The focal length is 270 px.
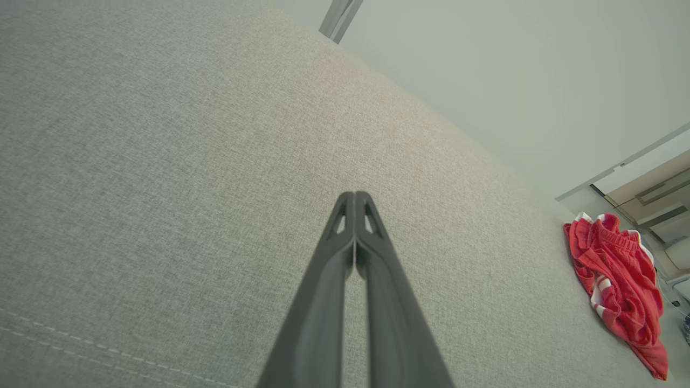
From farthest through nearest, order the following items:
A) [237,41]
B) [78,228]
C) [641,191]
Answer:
[641,191]
[237,41]
[78,228]

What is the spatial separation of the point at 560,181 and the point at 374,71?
84.1 cm

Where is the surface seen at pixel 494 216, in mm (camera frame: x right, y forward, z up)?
(180, 319, -39)

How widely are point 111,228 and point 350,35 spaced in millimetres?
705

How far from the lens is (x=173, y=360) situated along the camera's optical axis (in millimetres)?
132

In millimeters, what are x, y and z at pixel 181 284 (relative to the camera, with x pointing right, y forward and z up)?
(-91, 143, -56)

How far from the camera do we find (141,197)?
149mm

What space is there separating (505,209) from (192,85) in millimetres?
379

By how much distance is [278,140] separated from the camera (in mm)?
212

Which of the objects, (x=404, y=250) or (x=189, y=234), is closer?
(x=189, y=234)

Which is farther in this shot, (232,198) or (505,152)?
(505,152)

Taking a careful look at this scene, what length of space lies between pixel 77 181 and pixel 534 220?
49.5 cm

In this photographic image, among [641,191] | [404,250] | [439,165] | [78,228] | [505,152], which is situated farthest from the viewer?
[641,191]

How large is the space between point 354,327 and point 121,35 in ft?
0.929

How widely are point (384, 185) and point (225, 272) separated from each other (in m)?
0.150

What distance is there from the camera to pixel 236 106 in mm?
210

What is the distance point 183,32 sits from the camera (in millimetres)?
233

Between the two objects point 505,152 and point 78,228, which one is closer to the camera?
point 78,228

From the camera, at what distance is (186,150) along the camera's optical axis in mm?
173

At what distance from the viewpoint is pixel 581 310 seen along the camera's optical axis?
1.041 ft

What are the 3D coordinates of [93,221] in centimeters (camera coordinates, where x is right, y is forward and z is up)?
(-13.6, 13.5, -2.0)

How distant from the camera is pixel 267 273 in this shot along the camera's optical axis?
0.537ft

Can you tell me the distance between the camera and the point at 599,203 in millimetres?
2748
